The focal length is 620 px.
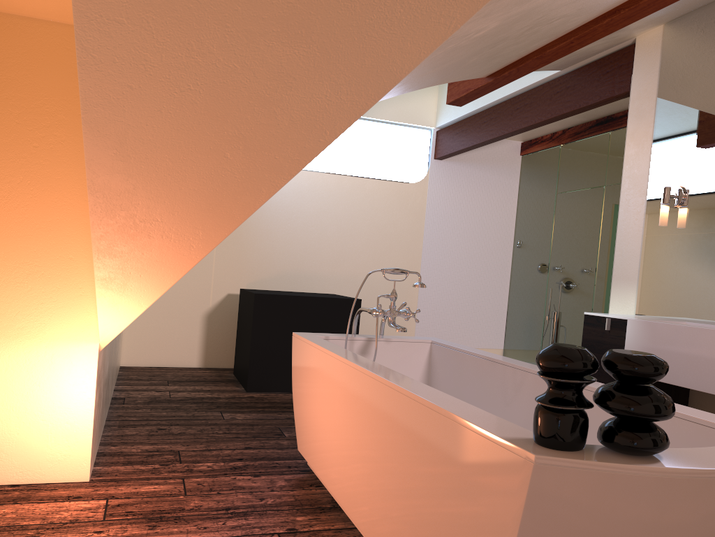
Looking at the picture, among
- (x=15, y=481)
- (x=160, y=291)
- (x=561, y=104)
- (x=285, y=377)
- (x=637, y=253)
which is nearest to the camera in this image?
(x=160, y=291)

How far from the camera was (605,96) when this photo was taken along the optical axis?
4.00 metres

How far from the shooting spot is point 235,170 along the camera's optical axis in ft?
5.51

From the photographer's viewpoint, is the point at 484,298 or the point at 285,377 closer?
the point at 285,377

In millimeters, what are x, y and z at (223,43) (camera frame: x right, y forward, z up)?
(-284, 1308, 527)

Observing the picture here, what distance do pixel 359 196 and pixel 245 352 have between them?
6.81 ft

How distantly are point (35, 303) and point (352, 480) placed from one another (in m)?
1.49

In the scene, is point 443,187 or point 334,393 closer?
point 334,393

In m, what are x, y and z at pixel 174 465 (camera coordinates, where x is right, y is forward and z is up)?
(-0.88, 2.97, -0.82)

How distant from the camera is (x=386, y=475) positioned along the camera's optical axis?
6.21ft

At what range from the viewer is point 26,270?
8.30ft

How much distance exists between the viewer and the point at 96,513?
7.74 ft

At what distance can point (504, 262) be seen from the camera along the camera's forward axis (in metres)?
6.69

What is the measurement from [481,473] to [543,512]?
182 mm

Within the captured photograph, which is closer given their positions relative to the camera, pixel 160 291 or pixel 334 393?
pixel 160 291

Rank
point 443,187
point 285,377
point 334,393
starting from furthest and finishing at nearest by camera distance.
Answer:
point 443,187 → point 285,377 → point 334,393

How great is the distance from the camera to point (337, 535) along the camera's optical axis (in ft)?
7.61

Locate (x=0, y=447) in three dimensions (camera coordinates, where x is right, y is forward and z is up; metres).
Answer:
(-1.47, 2.55, -0.63)

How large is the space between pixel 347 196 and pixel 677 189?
3342 mm

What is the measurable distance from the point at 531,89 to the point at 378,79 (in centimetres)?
389

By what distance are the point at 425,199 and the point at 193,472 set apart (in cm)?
418

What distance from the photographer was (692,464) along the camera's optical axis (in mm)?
1192

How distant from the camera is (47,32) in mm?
2532
